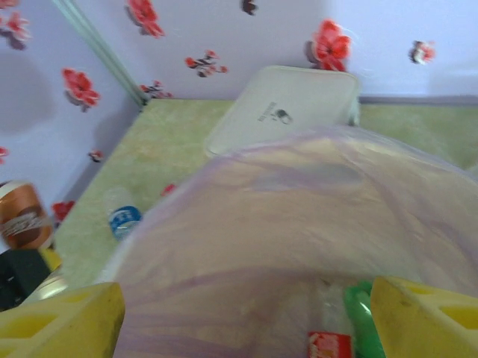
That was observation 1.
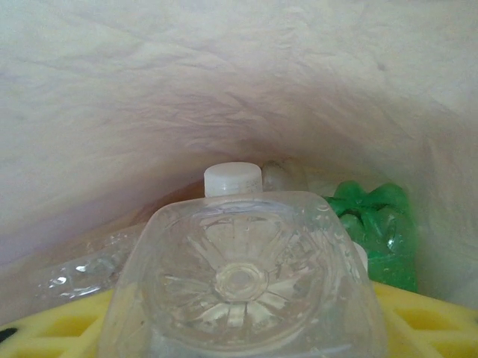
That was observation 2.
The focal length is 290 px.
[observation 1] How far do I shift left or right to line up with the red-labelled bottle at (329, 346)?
10.0 cm right

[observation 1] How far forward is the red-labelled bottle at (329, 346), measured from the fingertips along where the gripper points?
around 15.1 cm

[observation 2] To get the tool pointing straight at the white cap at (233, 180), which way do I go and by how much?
0.5 cm left and 2.0 cm up

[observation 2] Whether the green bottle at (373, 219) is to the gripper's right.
yes

